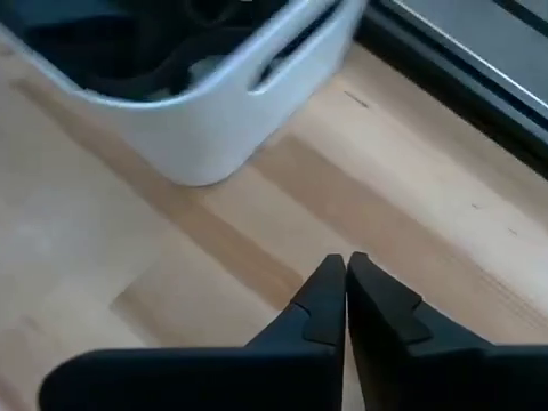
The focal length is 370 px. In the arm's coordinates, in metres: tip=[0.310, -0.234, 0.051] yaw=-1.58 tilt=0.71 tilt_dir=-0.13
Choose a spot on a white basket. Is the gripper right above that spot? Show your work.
White basket: at (196, 131)
Spot straight below the gripper: (325, 292)
Gap right in the image ≈ -0.048 m
Gap up in the image ≈ 0.042 m
Image right, in the arm's axes = (cos(yaw), sin(yaw)) = (cos(-1.58), sin(-1.58)) = (-0.009, -1.000)
Image up, in the arm's axes = (-sin(yaw), cos(yaw)) = (1.000, -0.009)
Move = gap right × image right + gap up × image up = -0.048 × (-0.009, -1.000) + 0.042 × (1.000, -0.009) = (0.042, 0.048) m
Target = tip + move = (0.310, -0.234) + (0.042, 0.048) = (0.352, -0.186) m
Distance to move = √(0.042² + 0.048²) = 0.064 m
Lined up (within 0.02 m)? 0.064 ≥ 0.02, so no
